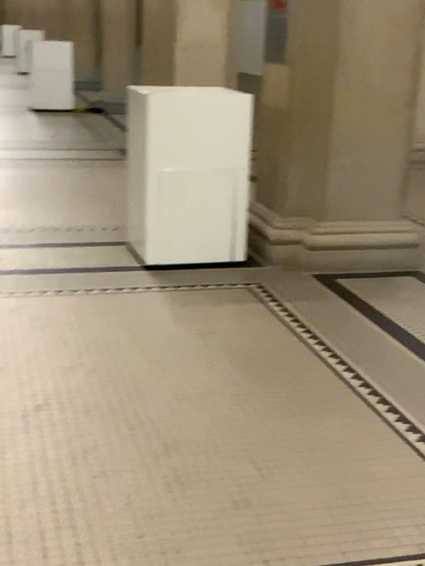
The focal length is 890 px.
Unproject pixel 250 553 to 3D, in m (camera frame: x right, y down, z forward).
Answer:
(0.10, 0.73, 2.42)

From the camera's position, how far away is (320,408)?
335 centimetres

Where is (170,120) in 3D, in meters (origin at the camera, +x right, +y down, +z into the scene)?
(-0.23, -0.90, 4.91)

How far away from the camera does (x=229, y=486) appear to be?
2.76 meters

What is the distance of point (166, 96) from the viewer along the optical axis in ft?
16.2

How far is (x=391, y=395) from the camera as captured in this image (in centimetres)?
349

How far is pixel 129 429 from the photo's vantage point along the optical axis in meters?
3.12

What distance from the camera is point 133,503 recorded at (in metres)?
2.64

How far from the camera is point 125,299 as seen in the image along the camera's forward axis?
452 cm

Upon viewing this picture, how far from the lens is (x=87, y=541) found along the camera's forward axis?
8.03 ft

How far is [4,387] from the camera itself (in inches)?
134
